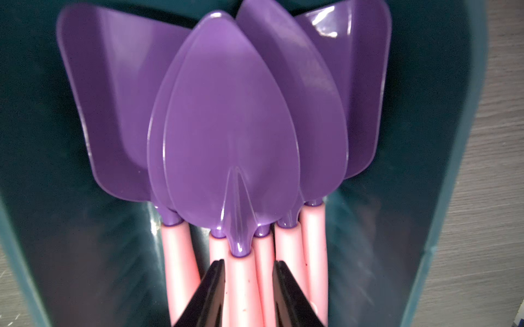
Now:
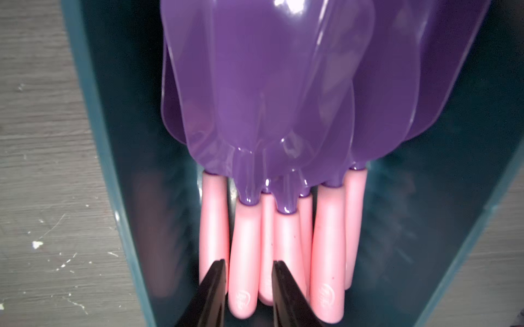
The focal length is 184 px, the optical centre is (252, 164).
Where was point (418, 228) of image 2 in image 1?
[375, 266]
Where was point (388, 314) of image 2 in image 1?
out of view
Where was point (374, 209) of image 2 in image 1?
[338, 243]
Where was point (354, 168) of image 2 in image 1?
[312, 204]
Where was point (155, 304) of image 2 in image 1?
out of view
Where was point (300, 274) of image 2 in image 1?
[262, 325]
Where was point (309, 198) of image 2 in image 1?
[269, 237]
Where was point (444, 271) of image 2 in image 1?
[400, 316]
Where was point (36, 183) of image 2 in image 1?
out of view
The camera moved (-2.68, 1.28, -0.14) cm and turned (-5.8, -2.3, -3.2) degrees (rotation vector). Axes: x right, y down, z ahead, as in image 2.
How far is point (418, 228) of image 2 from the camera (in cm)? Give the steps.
Same point in image 1: (375, 266)
Lens distortion: small, but non-square pixels can throw off triangulation
Depth by eye ~ 11.0 cm
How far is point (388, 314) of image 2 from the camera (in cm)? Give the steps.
Same point in image 1: out of view, so can't triangulate
Depth by eye ~ 12.8 cm
